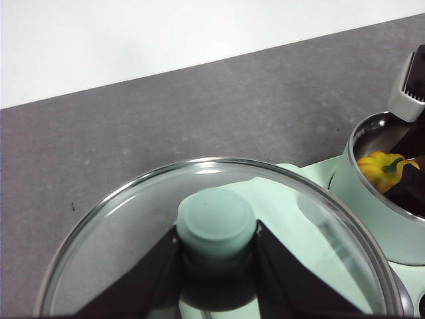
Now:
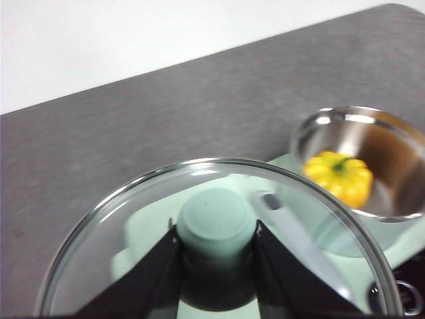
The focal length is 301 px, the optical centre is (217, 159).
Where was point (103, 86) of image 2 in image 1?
[151, 76]
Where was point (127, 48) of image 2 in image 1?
[178, 40]
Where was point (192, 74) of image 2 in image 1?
[237, 70]
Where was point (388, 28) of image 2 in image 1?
out of view
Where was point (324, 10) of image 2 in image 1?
[374, 14]
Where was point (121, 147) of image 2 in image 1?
[168, 137]
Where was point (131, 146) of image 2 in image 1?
[177, 136]
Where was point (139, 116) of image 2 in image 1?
[185, 108]
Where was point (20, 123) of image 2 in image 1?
[74, 106]
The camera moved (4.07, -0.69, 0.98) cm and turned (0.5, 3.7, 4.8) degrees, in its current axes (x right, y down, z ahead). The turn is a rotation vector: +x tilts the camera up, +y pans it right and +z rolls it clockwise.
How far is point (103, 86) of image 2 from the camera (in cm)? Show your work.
In image 1: (151, 76)
Lens distortion: small
With the camera's turn undone = (151, 76) rotated by (-0.5, -3.7, -4.8) degrees = (124, 84)
Shift in x = 124 - 103 = 21 px
Pixels from centre = 124 - 217 = -93 px
Depth = (focal length * move right - pixels from centre * move ahead) / shift = (301 * 4.07 - (-93) * 0.98) / 21 = (1225.07 - (-91.14)) / 21 = 1316.21 / 21 = 62.7 cm
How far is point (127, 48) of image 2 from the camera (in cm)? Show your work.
In image 1: (178, 40)
Lens distortion: small
With the camera's turn undone = (178, 40) rotated by (-0.5, -3.7, -4.8) degrees = (148, 46)
Shift in x = 148 - 127 = 21 px
Pixels from centre = 148 - 217 = -69 px
Depth = (focal length * move right - pixels from centre * move ahead) / shift = (301 * 4.07 - (-69) * 0.98) / 21 = (1225.07 - (-67.62)) / 21 = 1292.69 / 21 = 61.6 cm
